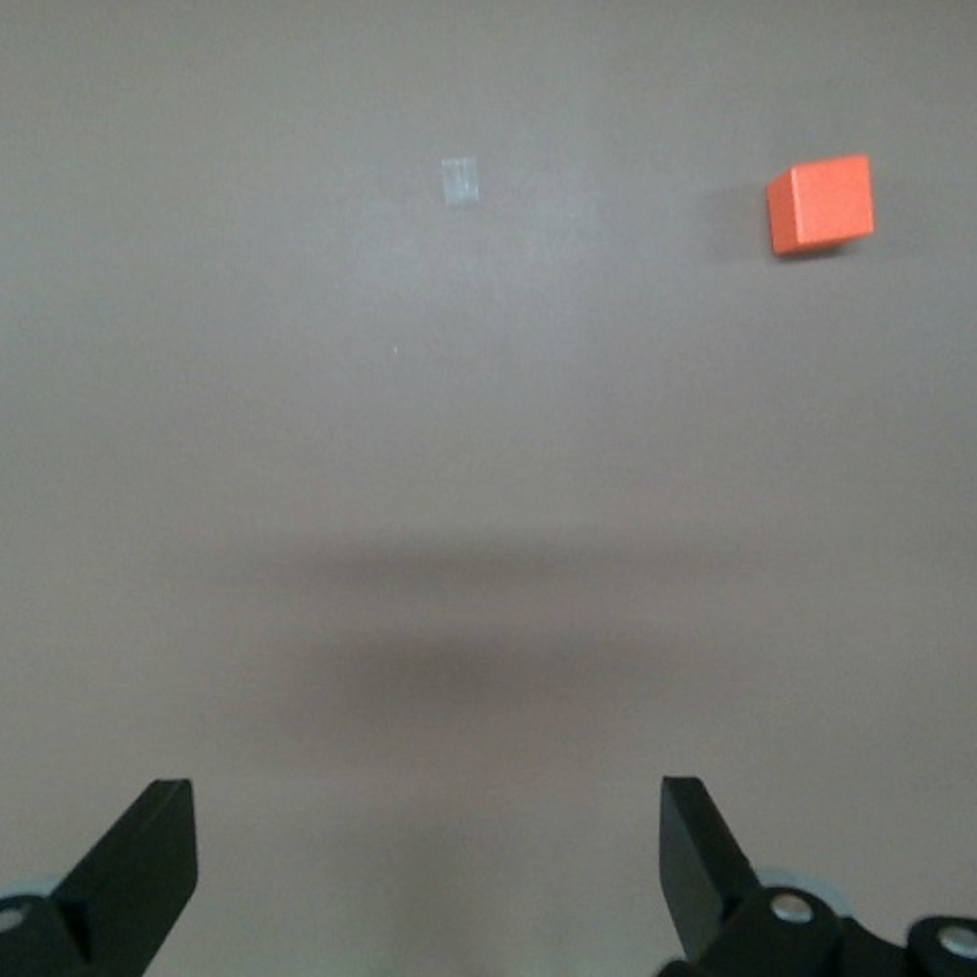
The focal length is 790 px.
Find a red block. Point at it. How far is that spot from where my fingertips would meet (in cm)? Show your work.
Where the fingertips would meet: at (429, 795), depth ≈ 16.4 cm
Red block: at (823, 202), depth ≈ 51.0 cm
Forward = object depth − fingertip depth = 51.0 − 16.4 = 34.6 cm
Right of the fingertips ≈ 23.5 cm
Down from the fingertips ≈ -25.4 cm
Distance = √(forward² + right² + down²) = √(34.6² + 23.5² + (-25.4)²) = 48.9 cm
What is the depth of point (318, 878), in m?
0.644
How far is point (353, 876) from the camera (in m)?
0.643
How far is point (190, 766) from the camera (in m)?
0.630
